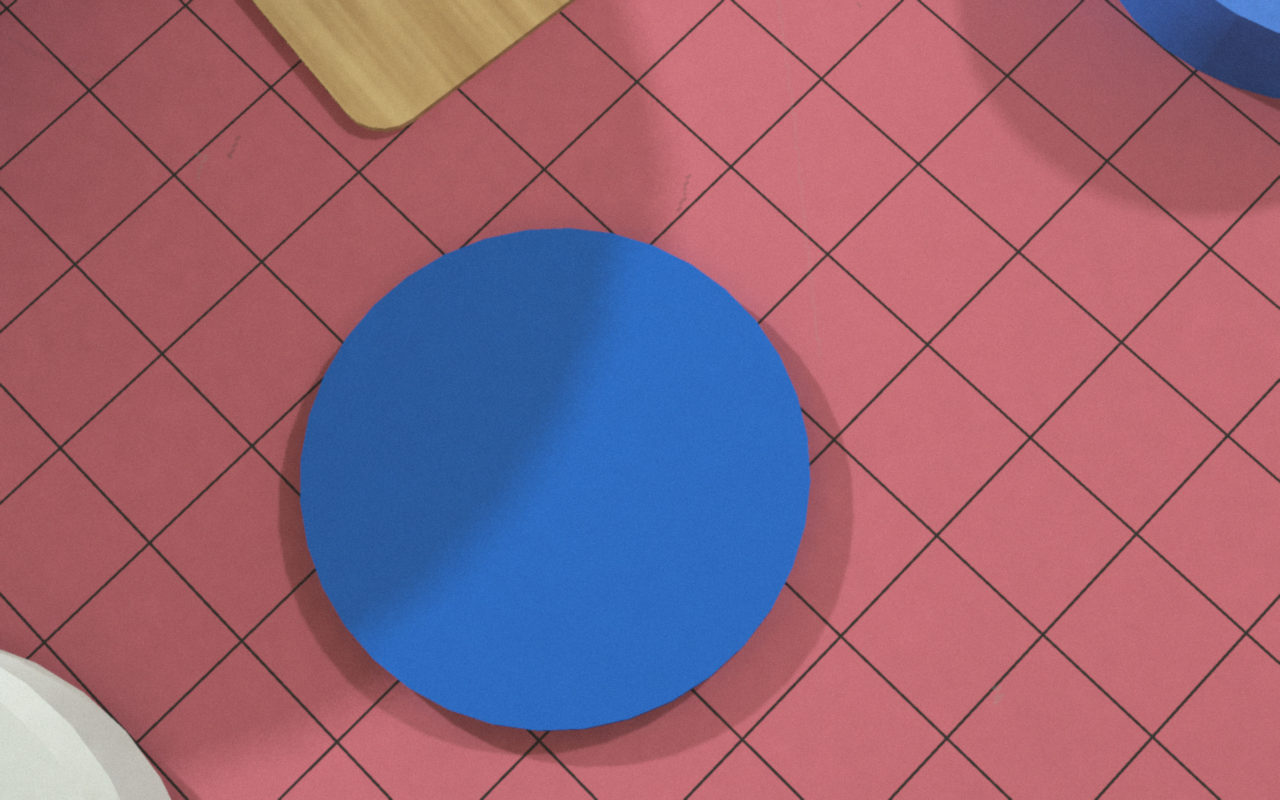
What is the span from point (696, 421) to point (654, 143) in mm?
59

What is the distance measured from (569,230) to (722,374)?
42mm

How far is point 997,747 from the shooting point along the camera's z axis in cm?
29.4

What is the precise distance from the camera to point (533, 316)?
311 millimetres

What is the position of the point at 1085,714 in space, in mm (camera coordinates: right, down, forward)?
(82, 58, 295)

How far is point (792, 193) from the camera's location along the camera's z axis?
320mm

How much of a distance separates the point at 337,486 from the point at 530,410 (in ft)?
0.128

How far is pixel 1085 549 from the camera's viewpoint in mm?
302

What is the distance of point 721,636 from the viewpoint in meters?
0.296

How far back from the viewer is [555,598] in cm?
29.8

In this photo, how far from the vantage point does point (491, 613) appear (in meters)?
0.298

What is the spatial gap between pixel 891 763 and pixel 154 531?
0.145 metres

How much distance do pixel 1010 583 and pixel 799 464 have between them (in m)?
0.045

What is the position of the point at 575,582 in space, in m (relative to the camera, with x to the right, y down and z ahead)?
(-0.012, 0.034, 0.299)

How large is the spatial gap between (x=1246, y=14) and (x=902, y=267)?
0.258 ft

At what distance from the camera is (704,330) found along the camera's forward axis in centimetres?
31.0

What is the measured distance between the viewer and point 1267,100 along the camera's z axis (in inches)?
12.69

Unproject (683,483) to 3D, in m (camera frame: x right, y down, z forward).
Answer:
(0.008, 0.016, 0.303)
